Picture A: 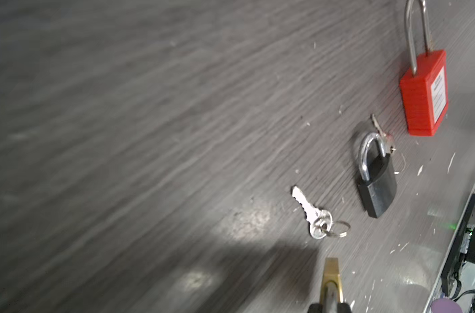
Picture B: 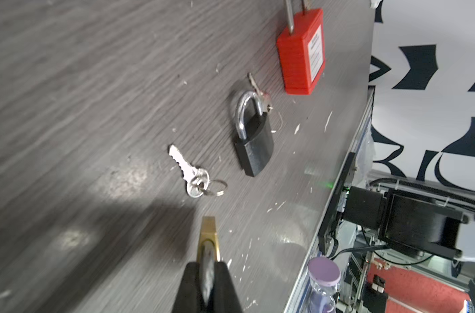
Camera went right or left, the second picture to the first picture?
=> left
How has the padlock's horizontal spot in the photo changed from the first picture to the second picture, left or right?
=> left
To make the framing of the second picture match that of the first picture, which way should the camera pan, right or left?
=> left
